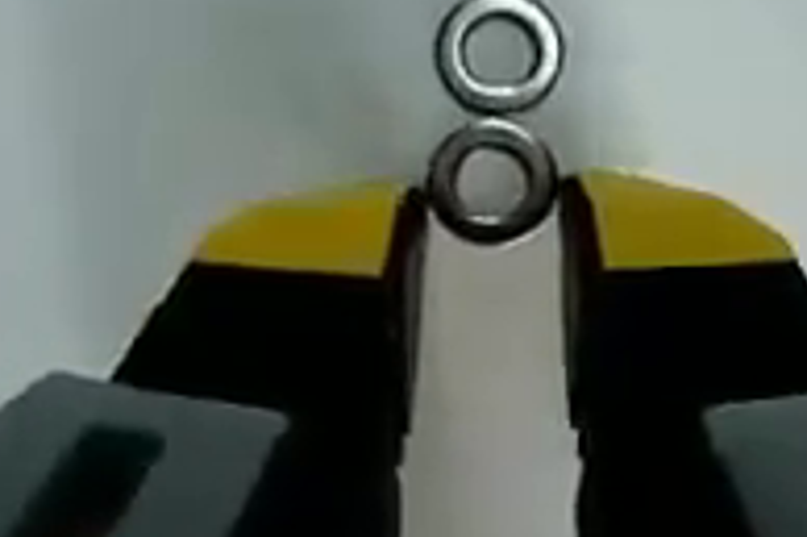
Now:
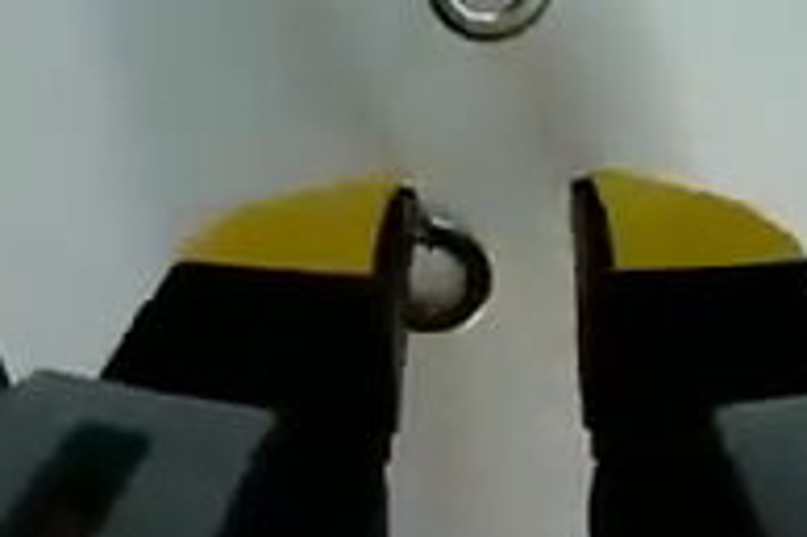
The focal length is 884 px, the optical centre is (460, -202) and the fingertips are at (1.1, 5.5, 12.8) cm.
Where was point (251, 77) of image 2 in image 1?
[244, 134]
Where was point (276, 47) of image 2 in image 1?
[272, 107]
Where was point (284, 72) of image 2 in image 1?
[279, 132]
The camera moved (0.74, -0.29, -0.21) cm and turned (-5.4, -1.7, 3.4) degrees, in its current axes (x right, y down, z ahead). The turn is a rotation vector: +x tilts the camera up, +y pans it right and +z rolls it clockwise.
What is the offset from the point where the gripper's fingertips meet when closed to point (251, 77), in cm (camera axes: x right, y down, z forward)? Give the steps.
Match in image 1: (244, 134)
Lens distortion: large, but it has little effect on this depth
Corrected for the turn = (244, 134) rotated by (5.4, 1.7, -3.4) degrees = (295, 51)
Shift in x = 295 - 251 = 44 px
Pixels from centre = 295 - 460 = -165 px
Depth = (focal length * move right - pixels from centre * move ahead) / shift = (884 * 0.74 - (-165) * (-0.21)) / 44 = (654.16 - 34.65) / 44 = 619.51 / 44 = 14.1 cm
Right of the camera: about -3.5 cm
Down from the camera: about 4.7 cm
From the fingertips = (right, down, depth) - fingertips = (-3.5, 4.7, 14.1) - (1.1, 5.5, 12.8) = (-4.6, -0.8, 1.3) cm
Would the fingertips close on that exact spot? maybe
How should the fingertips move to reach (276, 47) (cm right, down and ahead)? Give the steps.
Match in image 1: (272, 107)
Lens distortion: large, but it has little effect on this depth
Corrected for the turn = (272, 107) rotated by (5.4, 1.7, -3.4) degrees = (320, 24)
Shift in x = 320 - 276 = 44 px
Pixels from centre = 320 - 460 = -140 px
Depth = (focal length * move right - pixels from centre * move ahead) / shift = (884 * 0.74 - (-140) * (-0.21)) / 44 = (654.16 - 29.4) / 44 = 624.76 / 44 = 14.2 cm
Right of the camera: about -3.1 cm
Down from the camera: about 4.2 cm
From the fingertips = (right, down, depth) - fingertips = (-3.1, 4.2, 14.2) - (1.1, 5.5, 12.8) = (-4.2, -1.3, 1.4) cm
Would the fingertips close on that exact spot? maybe
